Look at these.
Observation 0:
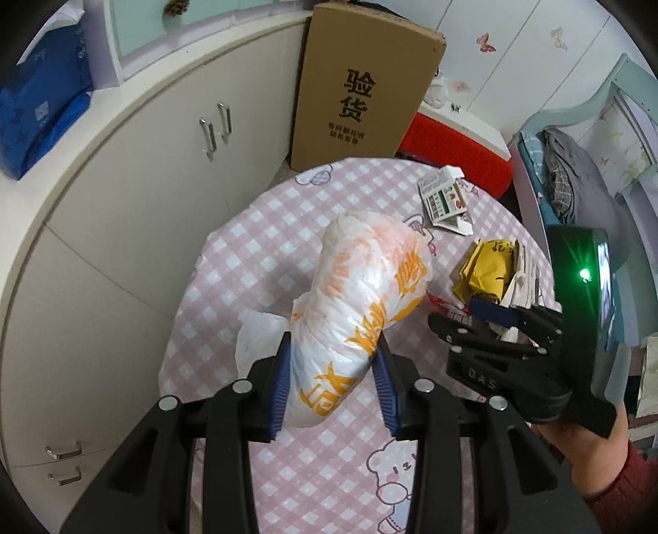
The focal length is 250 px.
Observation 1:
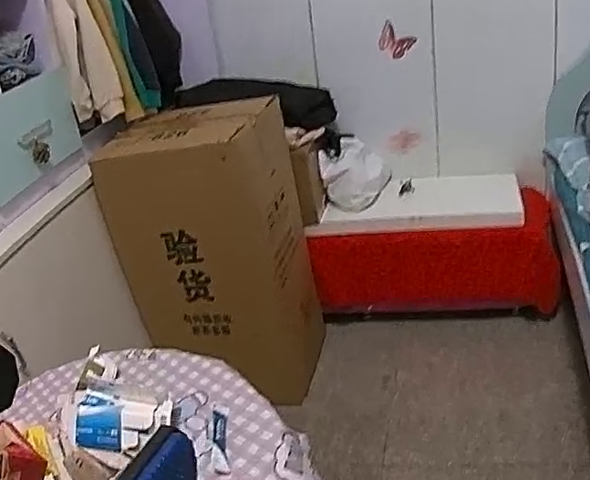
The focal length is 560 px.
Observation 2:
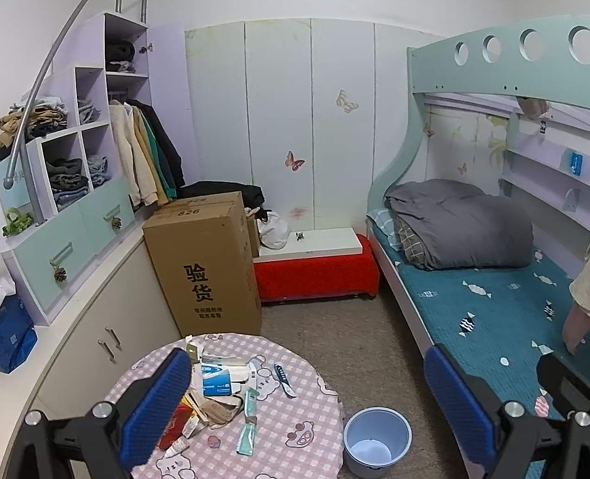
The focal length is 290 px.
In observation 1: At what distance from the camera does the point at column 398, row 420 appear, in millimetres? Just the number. 1474
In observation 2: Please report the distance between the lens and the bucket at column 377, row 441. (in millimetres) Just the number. 944
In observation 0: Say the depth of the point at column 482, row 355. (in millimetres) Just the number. 127
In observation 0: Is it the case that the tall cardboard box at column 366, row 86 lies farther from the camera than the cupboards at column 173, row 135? Yep
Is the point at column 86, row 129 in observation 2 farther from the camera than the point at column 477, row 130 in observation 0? Nope
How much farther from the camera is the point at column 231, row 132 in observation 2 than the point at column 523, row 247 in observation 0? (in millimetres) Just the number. 1435
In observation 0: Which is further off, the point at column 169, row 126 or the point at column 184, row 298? point at column 169, row 126
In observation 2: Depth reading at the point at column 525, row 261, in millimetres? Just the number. 1300
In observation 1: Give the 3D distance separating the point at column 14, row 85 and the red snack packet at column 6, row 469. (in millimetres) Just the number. 1066
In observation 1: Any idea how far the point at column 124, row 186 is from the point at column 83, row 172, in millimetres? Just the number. 194
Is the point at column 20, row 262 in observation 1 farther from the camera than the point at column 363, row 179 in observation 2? Nope
